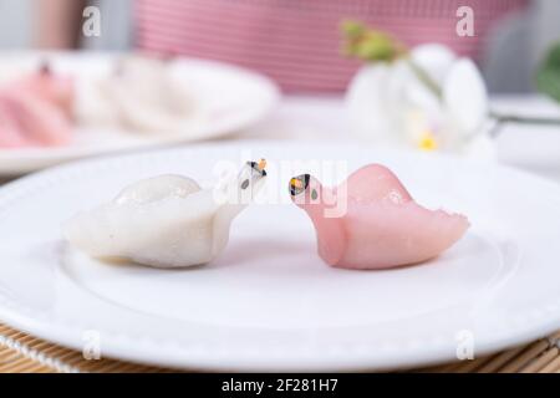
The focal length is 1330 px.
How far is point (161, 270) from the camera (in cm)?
48.7
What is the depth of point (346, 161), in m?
0.59
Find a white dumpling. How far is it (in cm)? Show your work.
Position in the image: (159, 222)
Edge pixels: (67, 239), (259, 184)
Size in pixels = √((259 − 67)² + (239 − 184)²) = 200 px
Physical size ≈ 7.3 cm
Depth = focal length × physical size ÷ size in pixels = 1330 × 7.3 ÷ 200 = 48.5 cm
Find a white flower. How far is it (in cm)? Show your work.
Position in the image: (422, 106)
Edge pixels: (347, 92), (487, 113)
Size in pixels = √((487 − 347)² + (113 − 92)²) = 142 px
Physical size ≈ 7.4 cm
Depth = focal length × physical size ÷ size in pixels = 1330 × 7.4 ÷ 142 = 69.3 cm
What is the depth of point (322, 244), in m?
0.49
